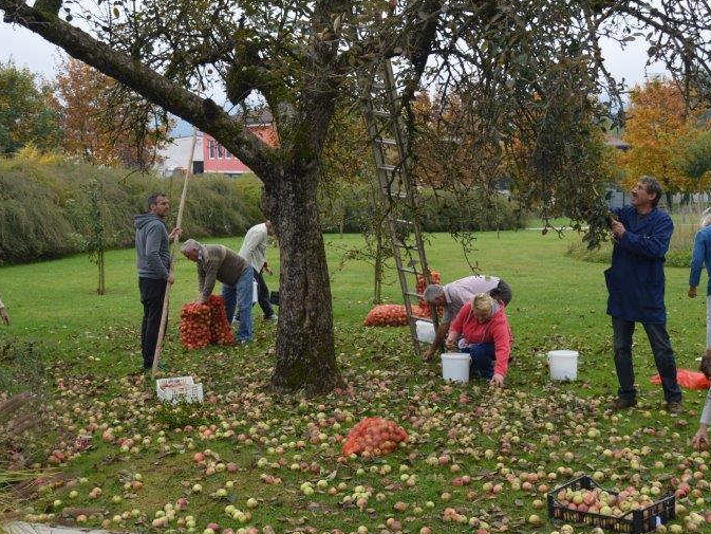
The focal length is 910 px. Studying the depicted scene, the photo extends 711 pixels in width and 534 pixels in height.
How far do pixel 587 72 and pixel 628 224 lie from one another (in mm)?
2385

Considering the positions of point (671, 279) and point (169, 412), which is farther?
point (671, 279)

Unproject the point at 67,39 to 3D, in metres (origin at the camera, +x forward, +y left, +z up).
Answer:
(8.11, 2.56, 2.02)

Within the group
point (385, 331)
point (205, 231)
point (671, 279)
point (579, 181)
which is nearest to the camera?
point (579, 181)

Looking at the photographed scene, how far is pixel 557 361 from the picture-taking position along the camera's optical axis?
9.01 meters

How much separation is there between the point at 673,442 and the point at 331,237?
90.0 ft

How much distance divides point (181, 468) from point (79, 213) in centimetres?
1310

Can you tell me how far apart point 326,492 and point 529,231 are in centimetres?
3539

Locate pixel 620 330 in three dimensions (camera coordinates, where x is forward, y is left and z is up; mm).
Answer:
(7682, -2242, -535)

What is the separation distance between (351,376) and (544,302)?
7171mm

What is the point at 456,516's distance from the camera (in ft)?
17.8

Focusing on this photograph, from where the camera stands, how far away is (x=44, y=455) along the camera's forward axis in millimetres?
6920

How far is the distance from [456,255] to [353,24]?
820 inches

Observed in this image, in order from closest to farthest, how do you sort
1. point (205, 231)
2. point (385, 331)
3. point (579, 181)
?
1. point (579, 181)
2. point (385, 331)
3. point (205, 231)

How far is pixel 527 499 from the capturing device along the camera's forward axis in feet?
18.8

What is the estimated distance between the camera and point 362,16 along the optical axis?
6.30 metres

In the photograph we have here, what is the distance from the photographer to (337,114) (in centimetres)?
1068

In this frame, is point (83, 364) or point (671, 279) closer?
point (83, 364)

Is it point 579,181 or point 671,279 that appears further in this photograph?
point 671,279

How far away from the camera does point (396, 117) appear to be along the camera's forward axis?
22.8 ft

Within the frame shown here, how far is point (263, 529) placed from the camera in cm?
542

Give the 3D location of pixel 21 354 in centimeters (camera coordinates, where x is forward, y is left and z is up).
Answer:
(690, 251, -66)

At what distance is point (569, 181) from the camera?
7.10 meters
